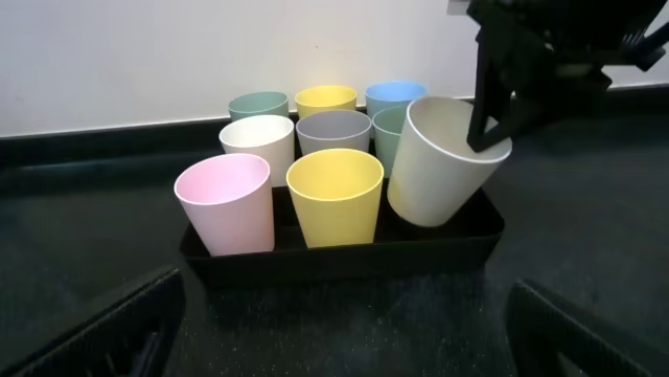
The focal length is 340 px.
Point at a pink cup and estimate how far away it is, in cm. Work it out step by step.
Location: (224, 184)
Endpoints: (219, 156), (229, 254)
Apparent span = sqrt((229 - 219)^2 + (254 - 156)^2) = 99 px
Actual span: about 7.9 cm
Distance = focal length * actual span / apparent span = 340 * 7.9 / 99 = 27.1 cm
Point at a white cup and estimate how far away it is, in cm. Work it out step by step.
Location: (442, 171)
Endpoints: (402, 130), (472, 193)
Apparent span = sqrt((472 - 402)^2 + (193 - 130)^2) = 94 px
Actual span: about 6.6 cm
Distance = focal length * actual span / apparent span = 340 * 6.6 / 94 = 23.9 cm
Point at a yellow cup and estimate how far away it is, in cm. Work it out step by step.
Location: (336, 176)
Endpoints: (333, 149), (340, 244)
Apparent span = sqrt((340 - 333)^2 + (244 - 149)^2) = 95 px
Actual span: about 7.8 cm
Distance = focal length * actual span / apparent span = 340 * 7.8 / 95 = 27.9 cm
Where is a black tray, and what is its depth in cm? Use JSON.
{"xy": [412, 249], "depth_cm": 25.6}
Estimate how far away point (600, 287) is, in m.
0.26
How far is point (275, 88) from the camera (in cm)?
46.6
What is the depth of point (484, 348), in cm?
22.3
